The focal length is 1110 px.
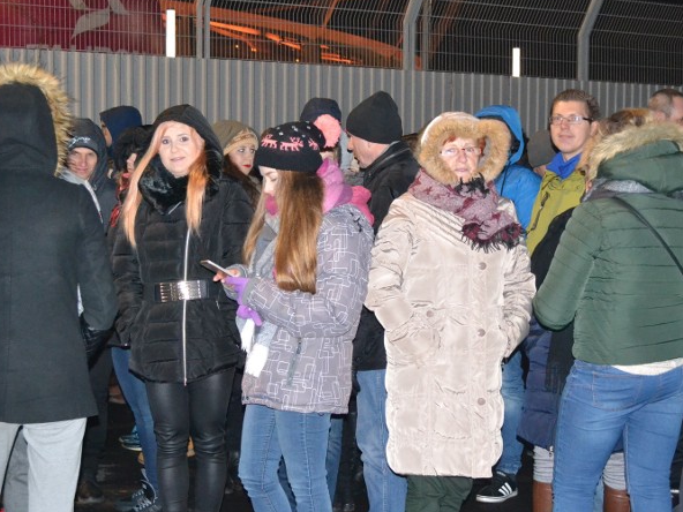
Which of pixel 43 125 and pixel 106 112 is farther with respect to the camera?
pixel 106 112

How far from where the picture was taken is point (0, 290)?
366 cm

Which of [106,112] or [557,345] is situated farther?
[106,112]

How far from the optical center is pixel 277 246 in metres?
4.26

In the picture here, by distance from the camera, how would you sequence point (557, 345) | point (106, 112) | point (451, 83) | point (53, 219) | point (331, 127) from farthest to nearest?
1. point (451, 83)
2. point (106, 112)
3. point (331, 127)
4. point (557, 345)
5. point (53, 219)

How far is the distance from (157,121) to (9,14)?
6.26 m

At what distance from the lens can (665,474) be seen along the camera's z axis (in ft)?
13.8

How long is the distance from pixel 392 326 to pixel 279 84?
7.72 m

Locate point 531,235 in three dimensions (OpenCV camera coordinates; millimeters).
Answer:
(931, -99, 5480)

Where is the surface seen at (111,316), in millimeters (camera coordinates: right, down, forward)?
(-825, 217, 3977)

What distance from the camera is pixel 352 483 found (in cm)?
641

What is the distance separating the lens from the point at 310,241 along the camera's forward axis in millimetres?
4223

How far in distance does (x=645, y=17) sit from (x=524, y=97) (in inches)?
64.2

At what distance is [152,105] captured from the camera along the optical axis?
11.1 m

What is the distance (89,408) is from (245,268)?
95cm

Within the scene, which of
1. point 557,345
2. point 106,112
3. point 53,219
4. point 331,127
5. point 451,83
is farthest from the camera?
point 451,83

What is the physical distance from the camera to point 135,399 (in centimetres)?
577

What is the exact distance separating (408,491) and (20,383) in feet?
5.20

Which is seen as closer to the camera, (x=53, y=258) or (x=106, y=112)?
(x=53, y=258)

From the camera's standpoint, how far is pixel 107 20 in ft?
36.2

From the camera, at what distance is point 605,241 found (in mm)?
4081

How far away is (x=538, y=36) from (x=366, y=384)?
324 inches

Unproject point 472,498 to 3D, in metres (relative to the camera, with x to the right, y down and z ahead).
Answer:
(0.74, 1.38, 6.30)
